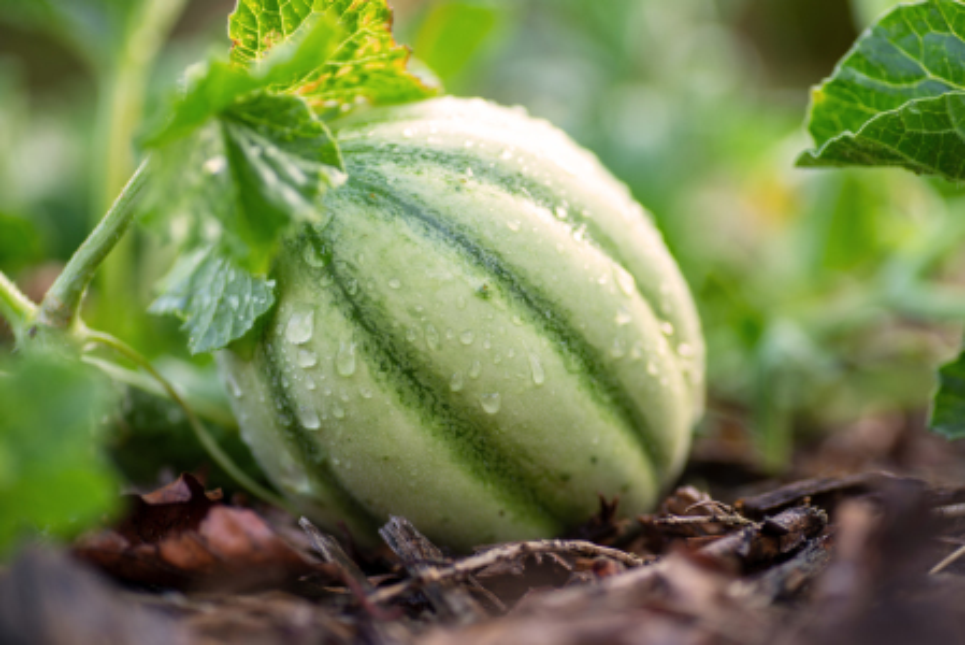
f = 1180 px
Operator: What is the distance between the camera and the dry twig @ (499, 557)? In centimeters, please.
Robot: 32.6 cm.
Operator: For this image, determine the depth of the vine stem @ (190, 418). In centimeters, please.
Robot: 38.7 cm.
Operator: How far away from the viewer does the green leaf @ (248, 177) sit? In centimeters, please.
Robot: 32.4 cm.
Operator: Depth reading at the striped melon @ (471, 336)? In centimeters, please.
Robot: 34.9 cm.
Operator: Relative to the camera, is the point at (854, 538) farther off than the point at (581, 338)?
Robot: No.
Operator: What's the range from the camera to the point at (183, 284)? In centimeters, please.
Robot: 36.6 cm.
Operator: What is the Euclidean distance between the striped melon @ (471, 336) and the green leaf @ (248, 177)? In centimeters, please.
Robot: 7.9 cm.
